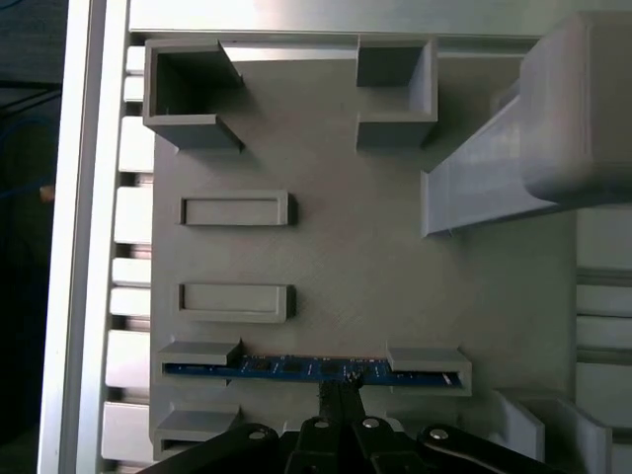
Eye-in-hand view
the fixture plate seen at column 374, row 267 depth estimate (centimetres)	19.8
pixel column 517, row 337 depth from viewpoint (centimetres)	19.4
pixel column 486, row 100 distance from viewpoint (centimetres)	19.7
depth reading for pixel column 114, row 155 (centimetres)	21.7
